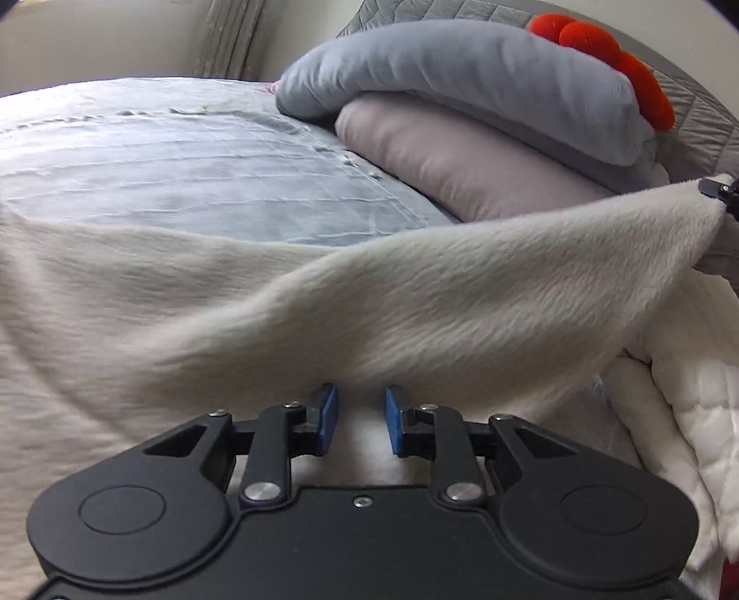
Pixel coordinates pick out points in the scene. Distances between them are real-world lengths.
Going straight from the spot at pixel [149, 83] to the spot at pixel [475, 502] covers 115.9 cm.
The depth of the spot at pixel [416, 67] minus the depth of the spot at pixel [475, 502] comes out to 31.7 cm.
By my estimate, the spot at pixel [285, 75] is 63.5 cm from the camera.
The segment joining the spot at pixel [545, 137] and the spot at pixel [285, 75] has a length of 60.2 cm.
